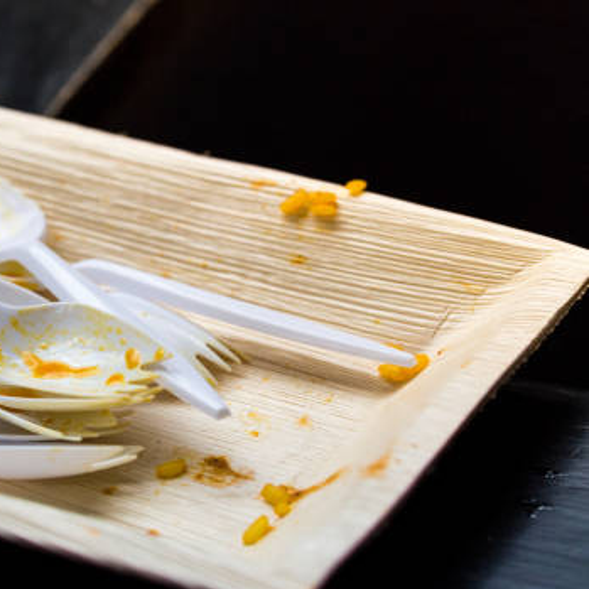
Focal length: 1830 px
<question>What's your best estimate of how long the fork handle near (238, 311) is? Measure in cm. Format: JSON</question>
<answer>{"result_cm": 10.4}</answer>
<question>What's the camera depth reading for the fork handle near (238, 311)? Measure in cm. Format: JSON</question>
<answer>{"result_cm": 54.1}</answer>
